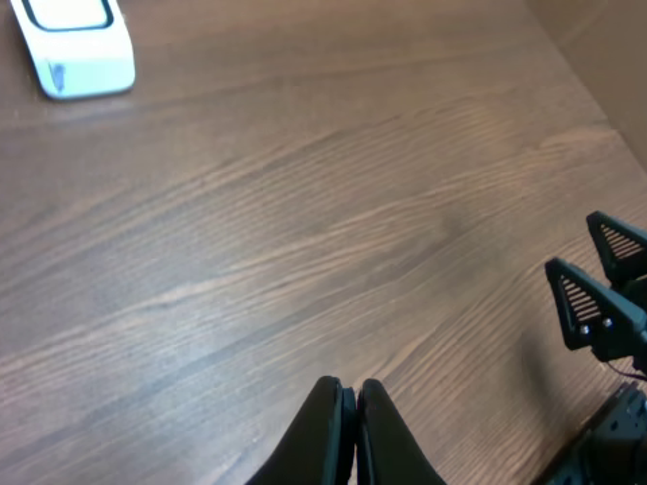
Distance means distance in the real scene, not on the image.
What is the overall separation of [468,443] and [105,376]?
1.237ft

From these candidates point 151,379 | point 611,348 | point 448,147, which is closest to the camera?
point 611,348

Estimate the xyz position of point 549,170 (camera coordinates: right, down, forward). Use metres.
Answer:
(0.383, -0.122, 0.718)

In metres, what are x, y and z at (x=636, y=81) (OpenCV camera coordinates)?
(0.605, -0.311, 0.802)

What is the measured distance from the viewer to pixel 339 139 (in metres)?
0.580

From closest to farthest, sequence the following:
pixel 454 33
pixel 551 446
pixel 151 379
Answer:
pixel 151 379
pixel 551 446
pixel 454 33

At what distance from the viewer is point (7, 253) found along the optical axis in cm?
39.9

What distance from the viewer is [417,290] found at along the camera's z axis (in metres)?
0.532

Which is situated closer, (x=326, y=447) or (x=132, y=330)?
(x=326, y=447)

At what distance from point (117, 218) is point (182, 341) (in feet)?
0.453

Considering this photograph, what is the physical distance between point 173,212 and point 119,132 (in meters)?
0.106

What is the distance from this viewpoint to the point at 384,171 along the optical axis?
1.926ft

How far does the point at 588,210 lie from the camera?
2.341 ft

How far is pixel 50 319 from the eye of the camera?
0.390 m

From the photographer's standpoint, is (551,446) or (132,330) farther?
(551,446)

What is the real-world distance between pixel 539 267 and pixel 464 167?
0.184m

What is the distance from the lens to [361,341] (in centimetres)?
48.1

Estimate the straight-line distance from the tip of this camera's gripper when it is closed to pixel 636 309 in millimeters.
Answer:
340

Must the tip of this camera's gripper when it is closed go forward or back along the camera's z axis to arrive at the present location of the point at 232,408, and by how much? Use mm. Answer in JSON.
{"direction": "forward", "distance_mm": 316}

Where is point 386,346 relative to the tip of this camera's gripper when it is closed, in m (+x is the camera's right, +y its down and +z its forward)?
(0.066, 0.083, 0.394)

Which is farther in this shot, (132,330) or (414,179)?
(414,179)

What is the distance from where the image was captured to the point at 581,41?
858 millimetres

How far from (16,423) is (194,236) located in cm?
21.2

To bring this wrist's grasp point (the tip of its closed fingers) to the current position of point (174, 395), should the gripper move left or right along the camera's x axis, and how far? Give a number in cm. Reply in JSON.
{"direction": "left", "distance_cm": 13.8}

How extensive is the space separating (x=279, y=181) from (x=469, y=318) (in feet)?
0.956

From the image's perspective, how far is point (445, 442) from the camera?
469mm

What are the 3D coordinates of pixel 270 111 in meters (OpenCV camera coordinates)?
(-0.067, -0.166, 0.559)
